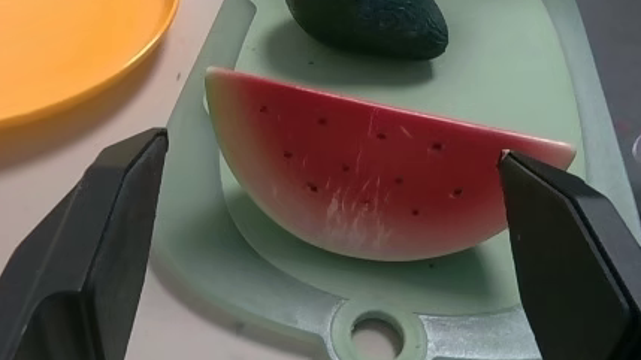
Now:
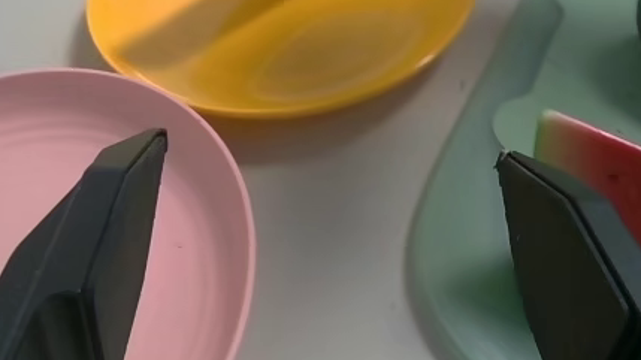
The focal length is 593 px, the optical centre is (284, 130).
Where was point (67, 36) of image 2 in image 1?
out of view
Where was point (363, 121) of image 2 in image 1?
[94, 119]
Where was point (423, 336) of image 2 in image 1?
[158, 280]
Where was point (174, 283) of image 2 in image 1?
out of view
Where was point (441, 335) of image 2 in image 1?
[173, 275]
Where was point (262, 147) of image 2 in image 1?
out of view
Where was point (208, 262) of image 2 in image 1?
out of view
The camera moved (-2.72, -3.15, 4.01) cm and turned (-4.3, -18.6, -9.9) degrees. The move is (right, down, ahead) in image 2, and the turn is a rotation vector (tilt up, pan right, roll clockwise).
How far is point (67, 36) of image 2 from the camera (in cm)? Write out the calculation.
Match in image 1: out of view, so can't triangulate
Depth by eye ≈ 31.8 cm
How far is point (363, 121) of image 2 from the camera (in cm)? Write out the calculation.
Match in image 1: (94, 119)
Lens distortion: small
Without the rotation = (94, 119) rotated by (4.3, 18.6, 9.9) degrees = (300, 61)
Disparity in x = 300 − 363 = -63 px
Pixels from centre = 300 − 284 = 16 px
Depth = (focal length × move right − pixels from centre × move ahead) ÷ disparity = (593 × (-2.72) − 16 × 4.01) ÷ (-63) = (-1612.96 − 64.16) ÷ (-63) = -1677.12 ÷ (-63) = 26.6 cm
